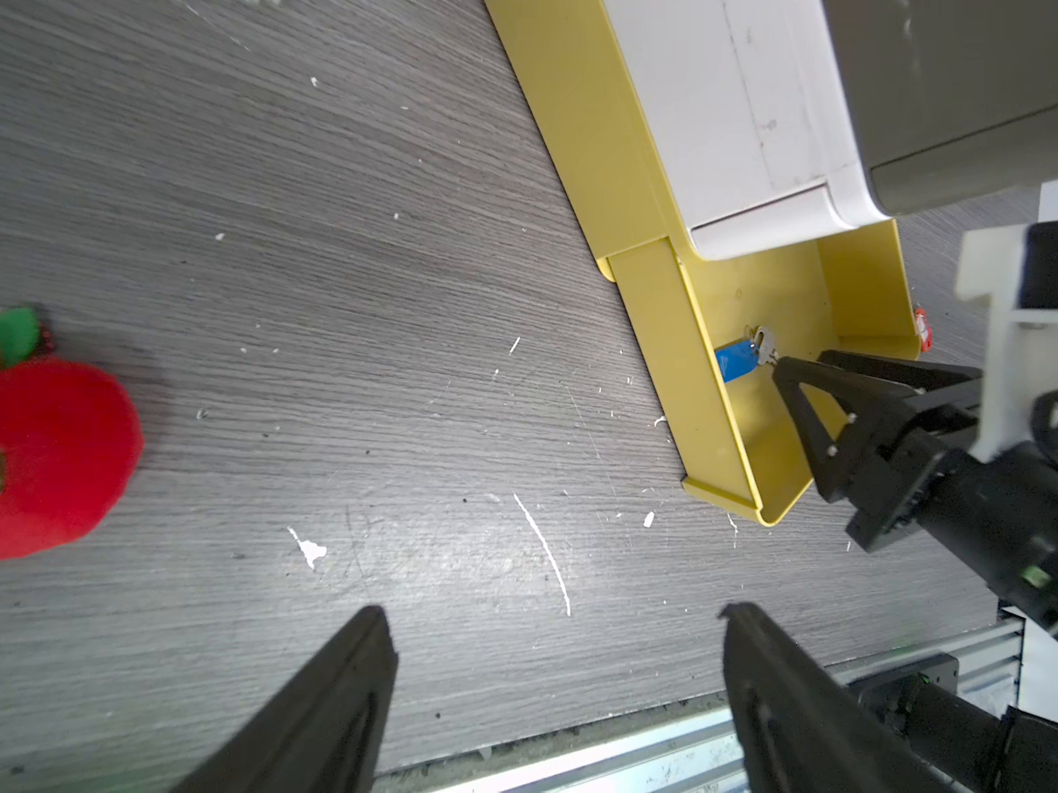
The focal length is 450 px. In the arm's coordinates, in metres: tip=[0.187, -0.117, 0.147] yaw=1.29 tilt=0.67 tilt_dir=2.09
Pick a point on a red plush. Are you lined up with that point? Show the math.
Red plush: at (22, 442)
Spot straight below the gripper: (415, 490)
Gap right in the picture ≈ -0.118 m
Gap up in the picture ≈ 0.033 m
Picture right, in the arm's axes = (cos(yaw), sin(yaw)) = (cos(1.29), sin(1.29)) = (0.277, 0.961)
Picture up, in the arm's axes = (-sin(yaw), cos(yaw)) = (-0.961, 0.277)
Move = gap right × picture right + gap up × picture up = -0.118 × (0.277, 0.961) + 0.033 × (-0.961, 0.277) = (-0.064, -0.104) m
New position = tip + move = (0.187, -0.117) + (-0.064, -0.104) = (0.123, -0.221) m
Length of the move = √((-0.064)² + (-0.104)²) = 0.122 m
Lined up (within 0.02 m)? 0.122 ≥ 0.02, so no
